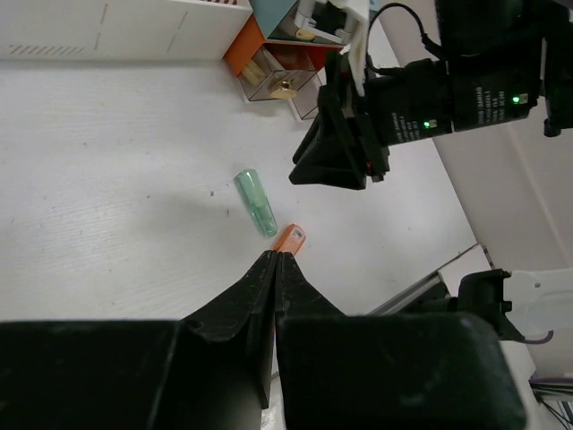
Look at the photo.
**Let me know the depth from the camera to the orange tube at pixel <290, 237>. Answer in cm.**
42.5 cm.

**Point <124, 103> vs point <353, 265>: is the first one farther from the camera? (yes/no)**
No.

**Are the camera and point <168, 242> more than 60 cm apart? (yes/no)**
No.

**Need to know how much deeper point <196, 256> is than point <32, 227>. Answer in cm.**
7.7 cm.

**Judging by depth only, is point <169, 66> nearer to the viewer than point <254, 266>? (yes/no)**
No.

